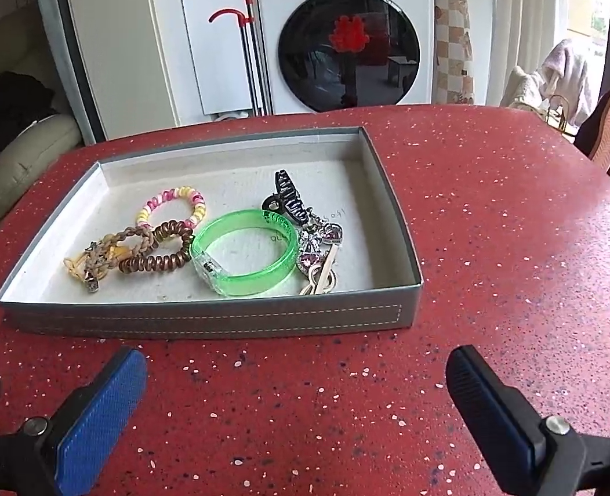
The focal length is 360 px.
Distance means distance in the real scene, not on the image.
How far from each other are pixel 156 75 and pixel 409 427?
1.02 meters

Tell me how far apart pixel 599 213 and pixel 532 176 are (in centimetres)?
8.5

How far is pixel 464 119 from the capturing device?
423mm

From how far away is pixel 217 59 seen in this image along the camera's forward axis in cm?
112.4

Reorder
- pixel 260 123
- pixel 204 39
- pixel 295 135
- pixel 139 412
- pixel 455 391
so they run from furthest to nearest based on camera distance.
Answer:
pixel 204 39
pixel 260 123
pixel 295 135
pixel 139 412
pixel 455 391

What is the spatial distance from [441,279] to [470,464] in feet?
0.40

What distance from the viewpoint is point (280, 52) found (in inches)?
42.71

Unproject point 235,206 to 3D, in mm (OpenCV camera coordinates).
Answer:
(-59, -35, 297)

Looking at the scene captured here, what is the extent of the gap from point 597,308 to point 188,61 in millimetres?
1299

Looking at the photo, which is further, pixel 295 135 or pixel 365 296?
pixel 295 135

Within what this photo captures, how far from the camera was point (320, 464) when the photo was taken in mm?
144

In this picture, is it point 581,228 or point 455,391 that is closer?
point 455,391

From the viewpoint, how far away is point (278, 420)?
16.3 centimetres

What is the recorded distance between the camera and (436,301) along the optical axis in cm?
21.1

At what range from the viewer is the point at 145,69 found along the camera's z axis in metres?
0.84

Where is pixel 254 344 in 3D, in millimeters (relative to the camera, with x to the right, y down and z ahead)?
(-29, 56, 198)

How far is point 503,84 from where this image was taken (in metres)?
0.99

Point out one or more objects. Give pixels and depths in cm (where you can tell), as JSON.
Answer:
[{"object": "washing machine", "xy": [345, 38], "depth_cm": 105.6}, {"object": "grey tray", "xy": [212, 319], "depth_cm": 18.7}, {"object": "pink-and-yellow bead bracelet", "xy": [171, 206]}, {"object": "red speckled table", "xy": [537, 259], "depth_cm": 22.8}, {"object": "brown coil hair tie", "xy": [157, 253]}, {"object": "metal clip", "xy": [96, 259], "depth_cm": 24.4}]
